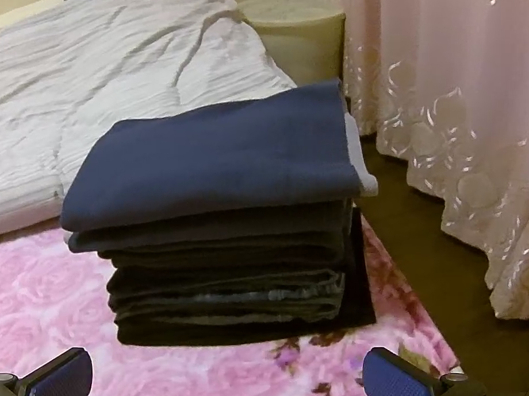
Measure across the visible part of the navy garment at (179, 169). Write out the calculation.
Physical size ≈ 35.1 cm
Endpoints: (68, 190), (347, 138)
Size in pixels = √((347 - 68)² + (190 - 138)²) = 284 px
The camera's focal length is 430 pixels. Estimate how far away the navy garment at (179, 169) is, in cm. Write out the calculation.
Distance from the camera = focal length · physical size / size in pixels = 430 · 35.1 / 284 = 53.1 cm
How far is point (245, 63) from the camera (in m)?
0.990
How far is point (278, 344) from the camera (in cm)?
56.9
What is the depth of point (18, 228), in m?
0.823
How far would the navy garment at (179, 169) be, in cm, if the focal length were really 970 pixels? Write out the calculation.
Distance from the camera = focal length · physical size / size in pixels = 970 · 35.1 / 284 = 119.9 cm
